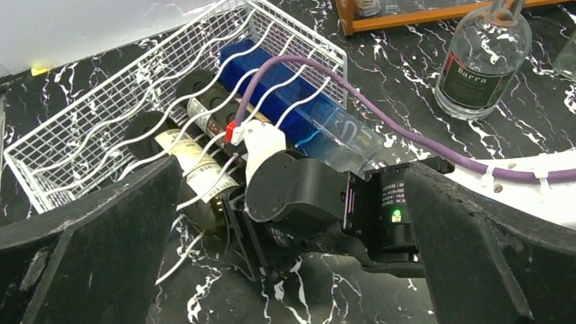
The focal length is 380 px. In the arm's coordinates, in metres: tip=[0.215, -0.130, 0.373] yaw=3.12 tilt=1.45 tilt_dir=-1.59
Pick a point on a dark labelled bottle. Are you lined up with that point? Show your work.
Dark labelled bottle: at (491, 40)
Going straight down, the gripper lands at: (315, 297)
Gap right in the image ≈ 0.225 m
Gap up in the image ≈ 0.259 m
Image right, in the arm's axes = (cos(yaw), sin(yaw)) = (cos(3.12), sin(3.12)) = (-1.000, 0.022)
Image up, in the arm's axes = (-sin(yaw), cos(yaw)) = (-0.022, -1.000)
Move = gap right * image right + gap up * image up = 0.225 * (-1.000, 0.022) + 0.259 * (-0.022, -1.000) = (-0.231, -0.254) m
Target = tip + move = (0.215, -0.130) + (-0.231, -0.254) = (-0.016, -0.384) m
Distance to move = sqrt((-0.231)^2 + (-0.254)^2) = 0.343 m
Lined up (within 0.02 m)? 0.343 >= 0.02, so no
